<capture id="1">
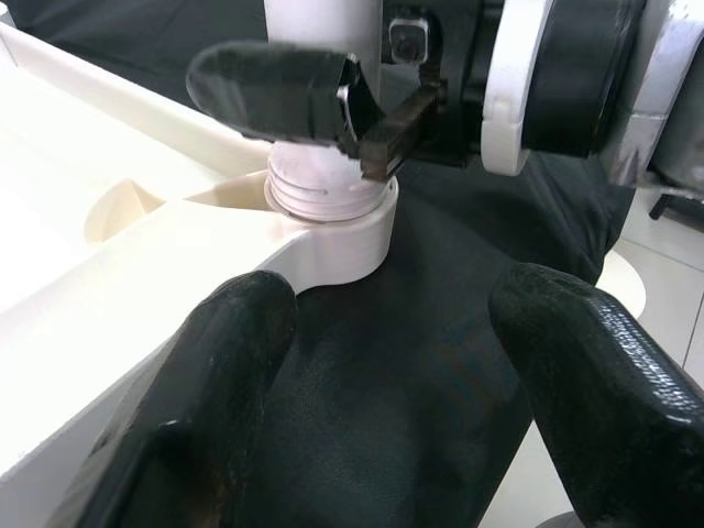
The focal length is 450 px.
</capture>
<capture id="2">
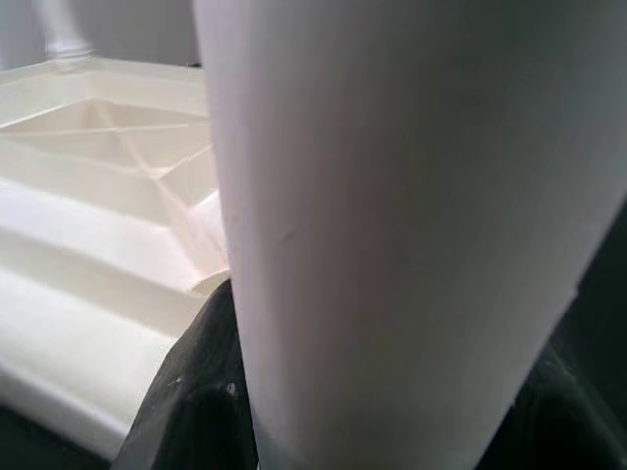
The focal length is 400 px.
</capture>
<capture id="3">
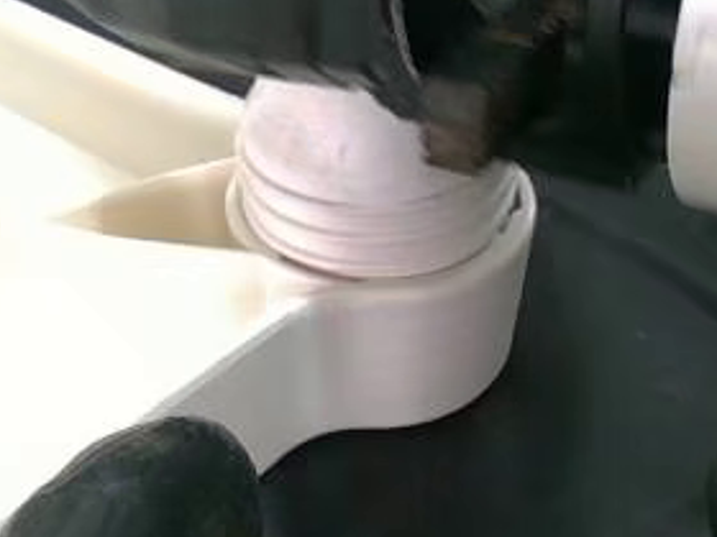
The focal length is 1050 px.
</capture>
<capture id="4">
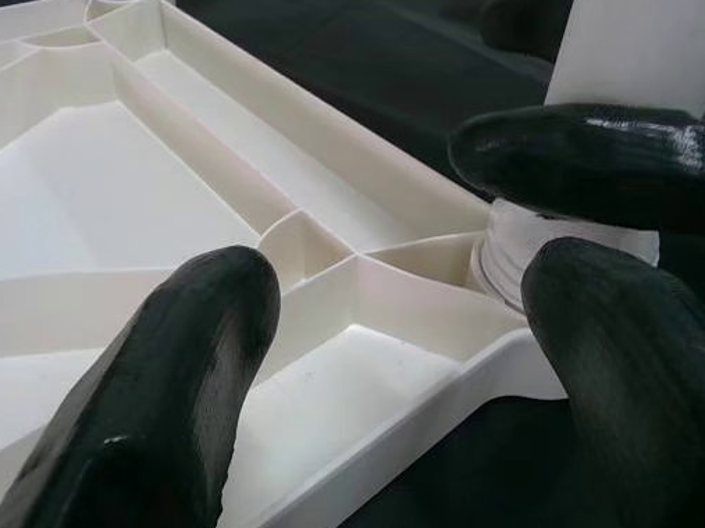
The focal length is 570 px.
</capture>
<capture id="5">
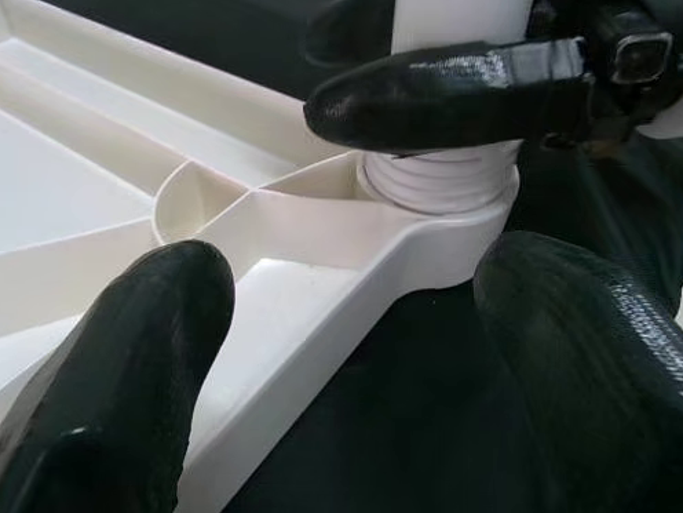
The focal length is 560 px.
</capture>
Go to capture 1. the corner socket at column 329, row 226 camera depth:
16 cm.
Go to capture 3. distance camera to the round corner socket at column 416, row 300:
16 cm.
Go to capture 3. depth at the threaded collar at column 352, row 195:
16 cm.
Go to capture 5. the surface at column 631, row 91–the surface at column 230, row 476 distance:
13 cm.
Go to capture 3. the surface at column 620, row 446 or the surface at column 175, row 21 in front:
The surface at column 175, row 21.
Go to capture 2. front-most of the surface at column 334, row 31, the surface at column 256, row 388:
The surface at column 334, row 31.
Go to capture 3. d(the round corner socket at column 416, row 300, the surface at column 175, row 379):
4 cm.
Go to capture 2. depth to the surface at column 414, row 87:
4 cm.
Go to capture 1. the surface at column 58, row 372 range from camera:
11 cm.
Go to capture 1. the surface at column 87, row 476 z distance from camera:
6 cm.
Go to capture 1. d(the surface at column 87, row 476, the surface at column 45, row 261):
13 cm.
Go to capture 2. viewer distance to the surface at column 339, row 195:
5 cm.
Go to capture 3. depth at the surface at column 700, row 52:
10 cm.
